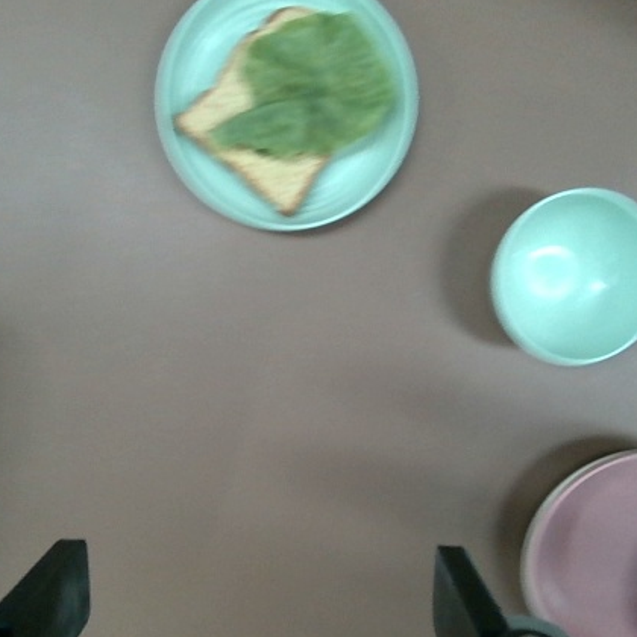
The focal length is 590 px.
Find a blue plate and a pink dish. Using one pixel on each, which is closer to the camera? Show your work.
Blue plate: at (231, 11), depth ≈ 46.3 cm
Pink dish: at (619, 539), depth ≈ 52.1 cm
Comparison: 46.3 < 52.1
Answer: blue plate
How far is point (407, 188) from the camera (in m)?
0.493
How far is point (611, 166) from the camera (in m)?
0.497
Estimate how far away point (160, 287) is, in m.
0.496
